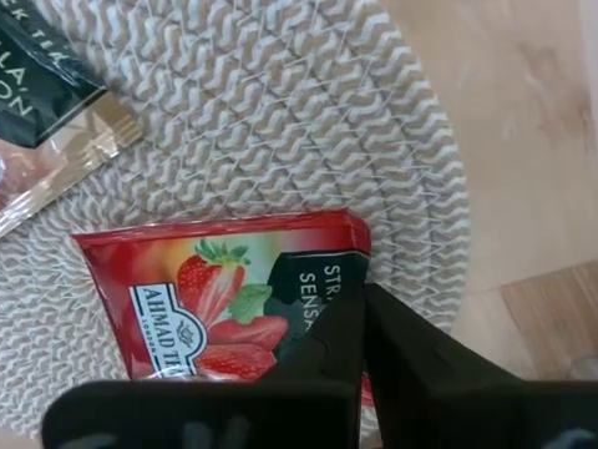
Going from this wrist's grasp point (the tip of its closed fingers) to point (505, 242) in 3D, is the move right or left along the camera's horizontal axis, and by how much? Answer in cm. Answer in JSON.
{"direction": "right", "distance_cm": 3.9}

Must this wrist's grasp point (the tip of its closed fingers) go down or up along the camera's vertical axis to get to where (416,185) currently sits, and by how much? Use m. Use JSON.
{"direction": "up", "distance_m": 0.029}

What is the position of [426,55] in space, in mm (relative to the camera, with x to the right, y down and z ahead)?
(29, -38, 90)

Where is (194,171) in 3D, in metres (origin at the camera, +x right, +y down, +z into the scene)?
(-0.026, -0.013, 0.103)

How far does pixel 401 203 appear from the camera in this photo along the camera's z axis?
0.325ft

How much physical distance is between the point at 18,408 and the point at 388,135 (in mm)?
167

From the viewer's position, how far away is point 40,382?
148 millimetres

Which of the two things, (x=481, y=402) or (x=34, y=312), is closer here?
(x=481, y=402)

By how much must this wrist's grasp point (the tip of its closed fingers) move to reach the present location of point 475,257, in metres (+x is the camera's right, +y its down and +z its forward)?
(0.032, -0.010, 0.001)

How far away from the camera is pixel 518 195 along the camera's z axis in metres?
0.101

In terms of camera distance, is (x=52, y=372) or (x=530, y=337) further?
(x=52, y=372)

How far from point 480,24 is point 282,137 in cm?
5.0

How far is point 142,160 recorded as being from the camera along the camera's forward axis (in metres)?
0.103

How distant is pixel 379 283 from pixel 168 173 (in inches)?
2.44

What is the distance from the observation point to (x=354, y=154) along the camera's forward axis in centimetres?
9.5

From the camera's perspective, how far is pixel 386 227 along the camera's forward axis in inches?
4.02

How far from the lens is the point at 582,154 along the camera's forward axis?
9.4 centimetres

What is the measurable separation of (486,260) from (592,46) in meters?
0.056

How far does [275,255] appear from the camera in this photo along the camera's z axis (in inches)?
4.07

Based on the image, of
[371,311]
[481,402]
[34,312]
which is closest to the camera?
[481,402]

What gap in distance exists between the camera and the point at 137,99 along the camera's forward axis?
9.7cm

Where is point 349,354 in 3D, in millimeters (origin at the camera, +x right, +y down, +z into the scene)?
(8, 21, 66)

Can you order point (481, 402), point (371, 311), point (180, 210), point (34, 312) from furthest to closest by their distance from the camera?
point (34, 312) → point (180, 210) → point (371, 311) → point (481, 402)

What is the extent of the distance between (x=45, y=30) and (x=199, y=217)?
0.053 m

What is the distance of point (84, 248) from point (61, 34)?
0.053m

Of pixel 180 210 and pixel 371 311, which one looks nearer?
pixel 371 311

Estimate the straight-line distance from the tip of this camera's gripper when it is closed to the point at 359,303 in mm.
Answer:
18
